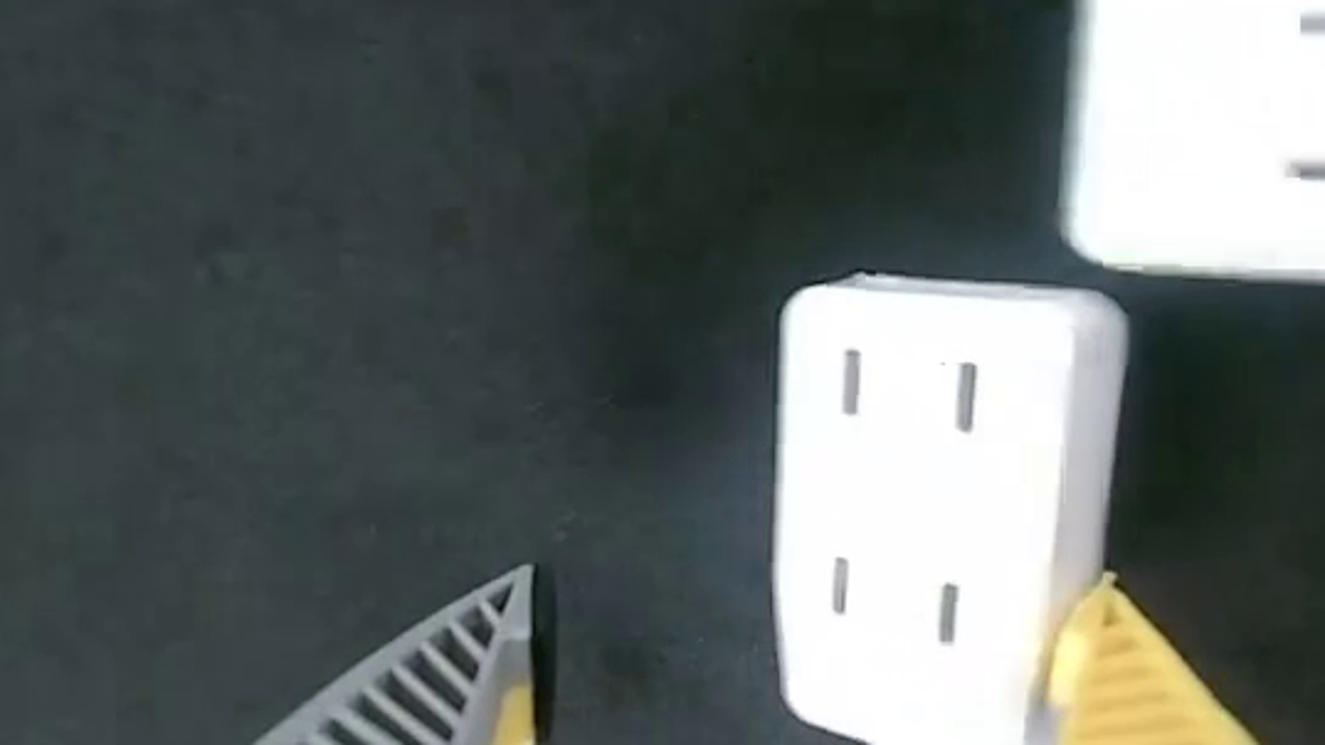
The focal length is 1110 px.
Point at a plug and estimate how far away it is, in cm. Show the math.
Position in the image: (943, 408)
Edges: (776, 531), (1101, 553)
Span in the image = √((1101 - 776)² + (553 - 531)²) = 326 px
True span ≈ 3.3 cm
Distance from the camera = focal length · true span / span in the image = 1110 · 3.3 / 326 = 11.2 cm
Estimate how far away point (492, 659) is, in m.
0.110
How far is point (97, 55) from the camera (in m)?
0.142
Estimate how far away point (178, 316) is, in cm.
14.7
